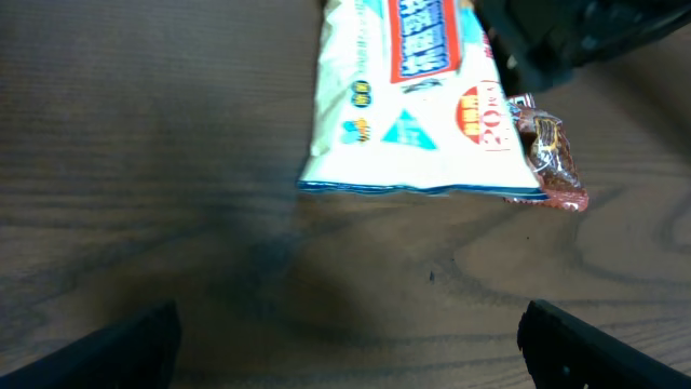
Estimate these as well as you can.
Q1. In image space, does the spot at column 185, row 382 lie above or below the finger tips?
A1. Below

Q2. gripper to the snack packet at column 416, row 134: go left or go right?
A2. Right

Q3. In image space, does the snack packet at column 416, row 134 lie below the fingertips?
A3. No

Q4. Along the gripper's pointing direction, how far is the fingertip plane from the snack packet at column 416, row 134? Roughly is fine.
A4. 4in

